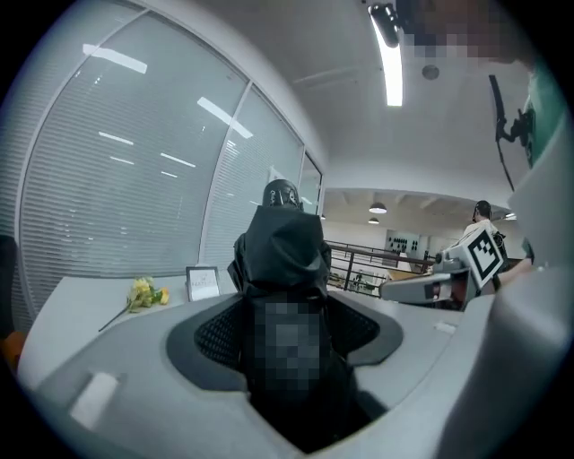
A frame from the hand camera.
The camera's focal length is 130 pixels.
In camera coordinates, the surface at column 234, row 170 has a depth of 0.96 metres.
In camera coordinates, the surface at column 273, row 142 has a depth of 1.27 metres.
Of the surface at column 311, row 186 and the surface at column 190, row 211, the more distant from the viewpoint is the surface at column 311, row 186.
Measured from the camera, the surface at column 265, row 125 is 1.15 metres away.
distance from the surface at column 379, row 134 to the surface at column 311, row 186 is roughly 2.03 metres
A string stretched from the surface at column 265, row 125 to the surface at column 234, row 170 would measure 0.63 metres.
